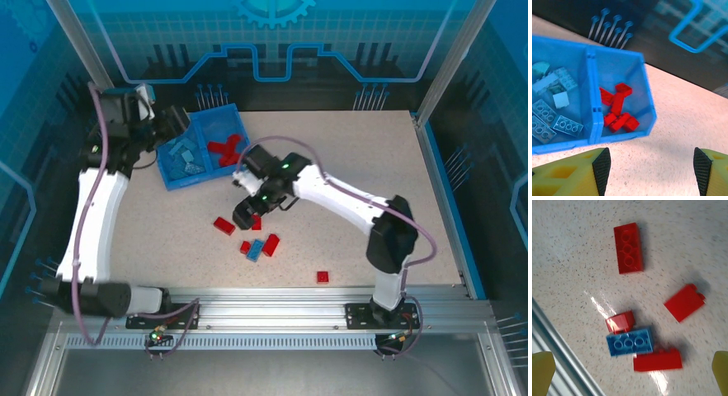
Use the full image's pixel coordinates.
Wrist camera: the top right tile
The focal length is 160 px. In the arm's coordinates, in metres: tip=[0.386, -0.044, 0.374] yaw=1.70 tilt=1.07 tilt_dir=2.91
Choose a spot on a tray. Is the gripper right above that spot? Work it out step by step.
Tray: at (560, 145)
Spot straight below the gripper: (570, 174)
Gap right in the picture ≈ -0.038 m
Gap up in the picture ≈ 0.051 m
Picture right, in the arm's axes = (cos(yaw), sin(yaw)) = (cos(1.70), sin(1.70)) = (-0.129, 0.992)
Picture up, in the arm's axes = (-sin(yaw), cos(yaw)) = (-0.992, -0.129)
Move = gap right × picture right + gap up × picture up = -0.038 × (-0.129, 0.992) + 0.051 × (-0.992, -0.129) = (-0.046, -0.044) m
Target = tip + move = (0.386, -0.044) + (-0.046, -0.044) = (0.340, -0.088) m
Distance to move = √((-0.046)² + (-0.044)²) = 0.064 m
Lined up (within 0.02 m)? 0.064 ≥ 0.02, so no
